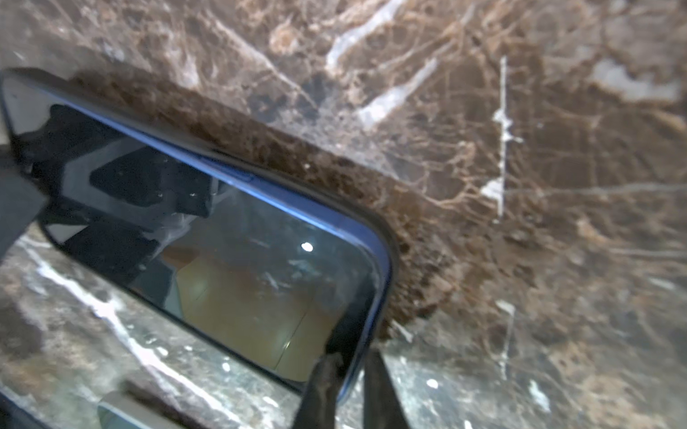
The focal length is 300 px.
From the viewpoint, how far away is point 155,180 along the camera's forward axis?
0.102 meters

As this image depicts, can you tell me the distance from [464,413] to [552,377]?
1.18 inches

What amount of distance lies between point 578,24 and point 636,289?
5.8cm

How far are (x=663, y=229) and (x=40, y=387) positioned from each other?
0.347 m

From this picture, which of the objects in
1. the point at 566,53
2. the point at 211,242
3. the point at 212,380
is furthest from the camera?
the point at 212,380

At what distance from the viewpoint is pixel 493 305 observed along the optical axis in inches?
3.31

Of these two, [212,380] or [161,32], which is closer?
[161,32]

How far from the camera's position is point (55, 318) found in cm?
18.1

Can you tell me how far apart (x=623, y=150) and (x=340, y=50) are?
0.220 ft

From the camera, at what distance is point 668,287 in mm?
68

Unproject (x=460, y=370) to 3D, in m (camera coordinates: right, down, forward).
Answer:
(0.036, 0.045, 0.095)

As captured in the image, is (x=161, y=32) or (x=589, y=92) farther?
(x=161, y=32)

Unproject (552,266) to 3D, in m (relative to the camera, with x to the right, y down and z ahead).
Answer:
(0.053, 0.012, 0.075)

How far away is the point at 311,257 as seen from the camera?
3.65 inches

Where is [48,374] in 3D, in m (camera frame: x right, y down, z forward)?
(-0.198, 0.100, 0.213)

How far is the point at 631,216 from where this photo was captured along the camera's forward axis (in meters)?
0.066

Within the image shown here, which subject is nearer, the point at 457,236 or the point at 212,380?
the point at 457,236

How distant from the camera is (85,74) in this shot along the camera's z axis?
109mm

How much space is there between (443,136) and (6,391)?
37.6 centimetres

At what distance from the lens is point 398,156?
0.259 ft

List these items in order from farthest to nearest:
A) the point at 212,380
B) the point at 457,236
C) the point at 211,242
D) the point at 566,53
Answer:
the point at 212,380 > the point at 211,242 > the point at 457,236 > the point at 566,53

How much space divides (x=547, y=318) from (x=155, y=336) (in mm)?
163

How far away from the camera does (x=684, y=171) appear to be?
6.0 centimetres
